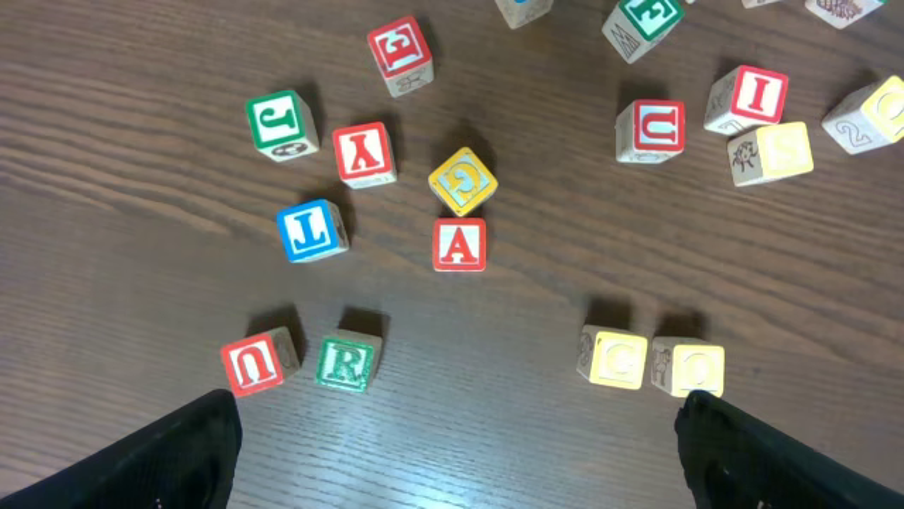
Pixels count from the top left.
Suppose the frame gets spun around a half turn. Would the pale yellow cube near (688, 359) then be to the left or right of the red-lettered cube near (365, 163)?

left

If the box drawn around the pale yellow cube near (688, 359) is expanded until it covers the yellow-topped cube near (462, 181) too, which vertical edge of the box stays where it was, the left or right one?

right

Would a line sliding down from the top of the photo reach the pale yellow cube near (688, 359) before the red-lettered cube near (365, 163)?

no

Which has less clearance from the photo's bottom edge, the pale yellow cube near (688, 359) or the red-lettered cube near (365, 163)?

the pale yellow cube

